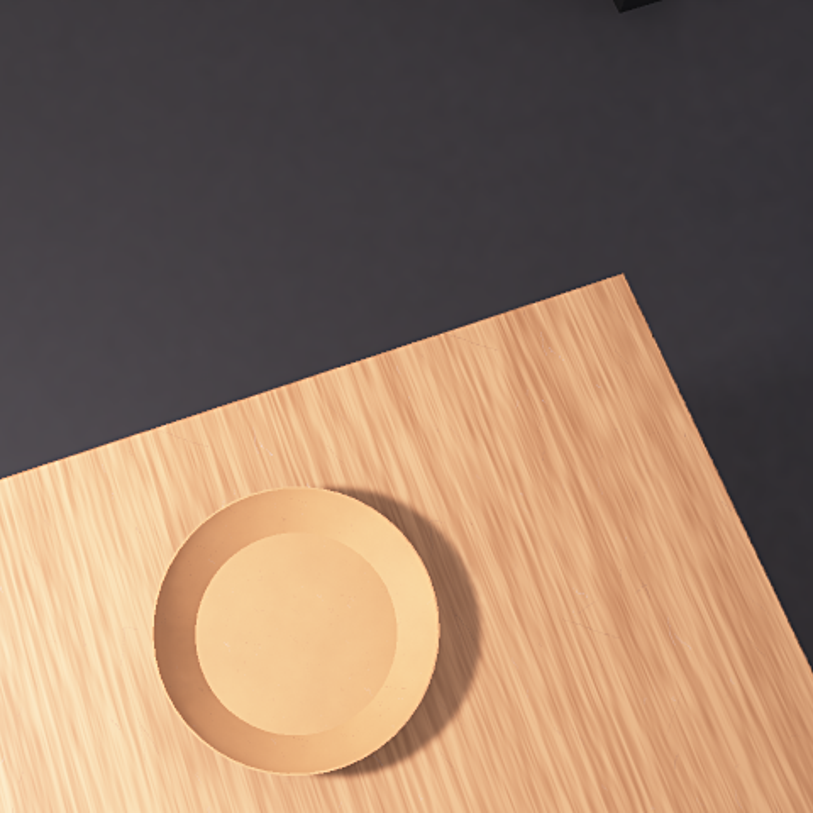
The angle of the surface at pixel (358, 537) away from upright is 49 deg.
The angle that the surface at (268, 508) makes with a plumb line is 46 deg.
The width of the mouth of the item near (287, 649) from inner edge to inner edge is 24.6 cm.
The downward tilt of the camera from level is 71 deg.
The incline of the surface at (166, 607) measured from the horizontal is 46 deg.
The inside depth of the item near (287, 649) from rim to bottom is 3.2 cm.
